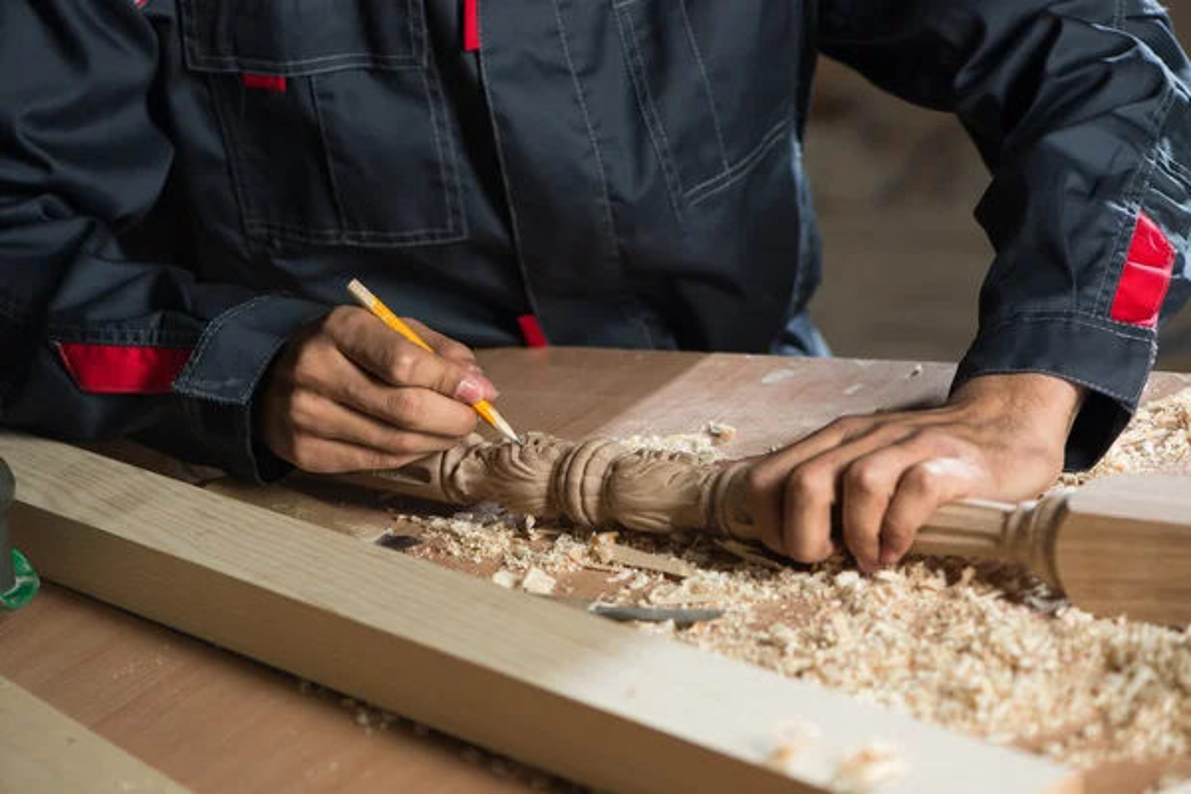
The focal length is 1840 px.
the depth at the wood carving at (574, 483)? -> 96.6cm
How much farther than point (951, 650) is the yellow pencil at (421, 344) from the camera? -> 16.6cm
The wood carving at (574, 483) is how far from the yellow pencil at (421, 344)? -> 11.9cm
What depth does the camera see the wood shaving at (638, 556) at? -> 95.2cm
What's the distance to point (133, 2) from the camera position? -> 113.6cm
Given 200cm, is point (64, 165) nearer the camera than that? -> yes
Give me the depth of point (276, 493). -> 107.2cm
